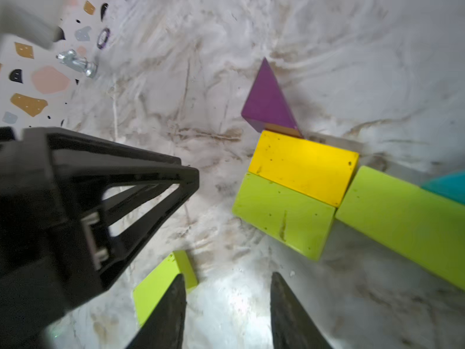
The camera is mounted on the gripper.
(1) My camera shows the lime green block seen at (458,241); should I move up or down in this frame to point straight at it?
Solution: up
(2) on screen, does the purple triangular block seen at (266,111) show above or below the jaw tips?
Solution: above
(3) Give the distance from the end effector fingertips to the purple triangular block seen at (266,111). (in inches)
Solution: 3.7
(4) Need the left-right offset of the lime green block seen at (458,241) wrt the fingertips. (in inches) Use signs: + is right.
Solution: 3.7
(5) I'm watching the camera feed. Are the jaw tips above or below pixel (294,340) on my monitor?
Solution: above
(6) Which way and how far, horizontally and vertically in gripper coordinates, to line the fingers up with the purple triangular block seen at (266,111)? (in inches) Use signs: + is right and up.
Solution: 0.9, 2.5
